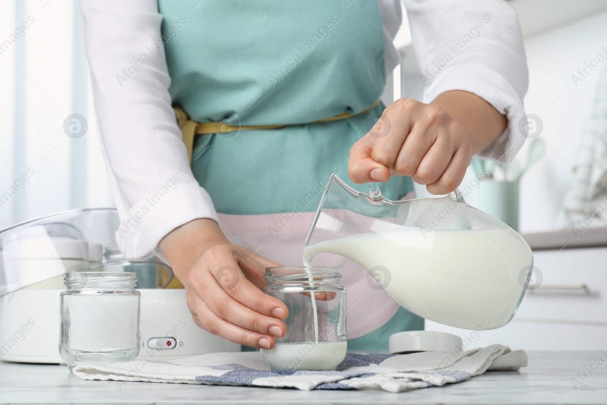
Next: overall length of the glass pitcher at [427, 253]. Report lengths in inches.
7.5 in

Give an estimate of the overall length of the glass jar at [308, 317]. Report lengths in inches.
3.5 in

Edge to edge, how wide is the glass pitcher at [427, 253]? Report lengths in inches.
4.2 in

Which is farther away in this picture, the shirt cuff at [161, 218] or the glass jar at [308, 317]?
The shirt cuff

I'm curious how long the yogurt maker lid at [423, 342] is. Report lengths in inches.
3.0 in

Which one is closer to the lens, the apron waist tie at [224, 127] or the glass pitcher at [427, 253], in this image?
The glass pitcher

